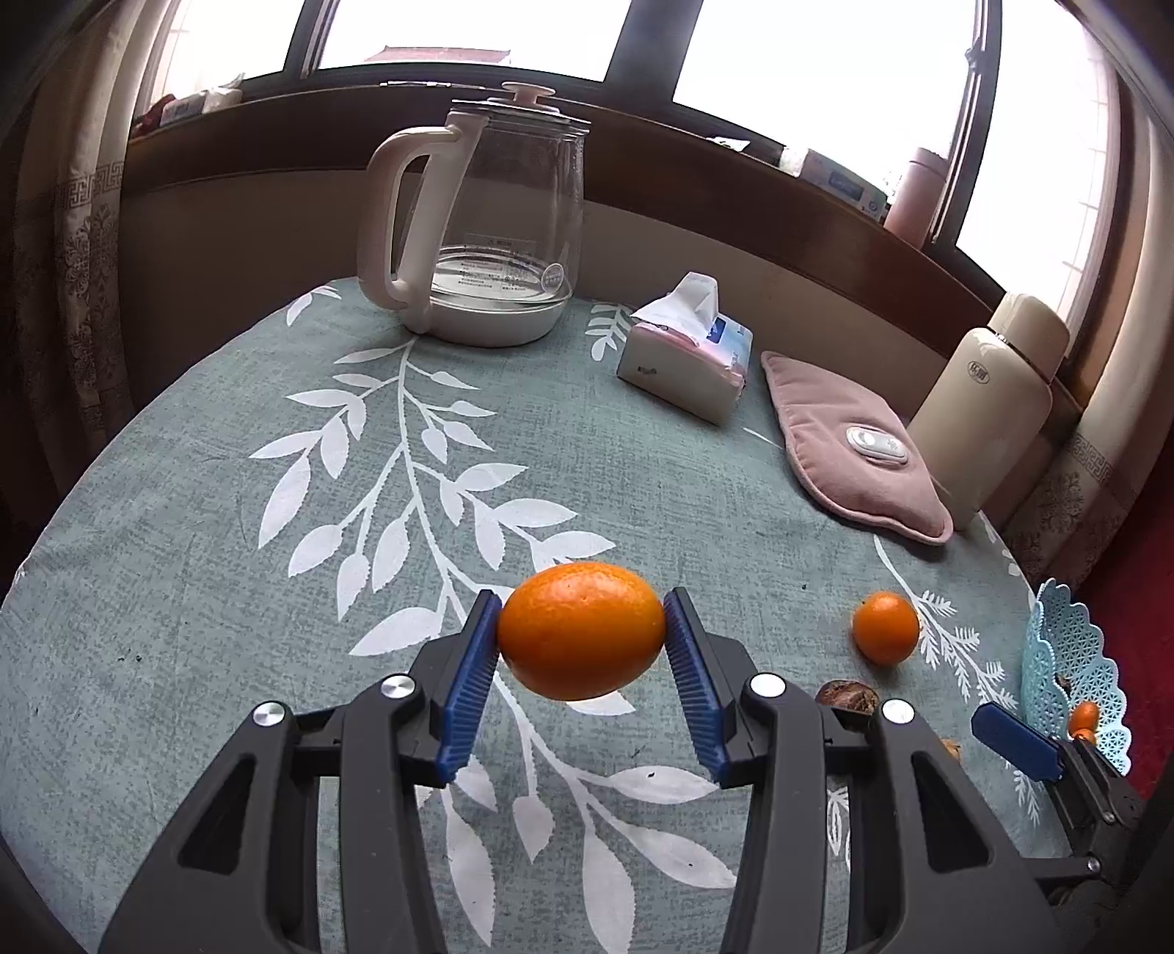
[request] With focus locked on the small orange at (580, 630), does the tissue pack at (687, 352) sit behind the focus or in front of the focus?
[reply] behind the focus
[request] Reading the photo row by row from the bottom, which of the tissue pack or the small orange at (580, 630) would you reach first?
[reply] the small orange
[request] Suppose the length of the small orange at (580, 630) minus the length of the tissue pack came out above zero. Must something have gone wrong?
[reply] yes
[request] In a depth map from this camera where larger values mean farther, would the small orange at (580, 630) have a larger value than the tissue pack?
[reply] no
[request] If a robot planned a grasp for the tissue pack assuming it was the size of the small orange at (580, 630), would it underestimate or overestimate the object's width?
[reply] underestimate
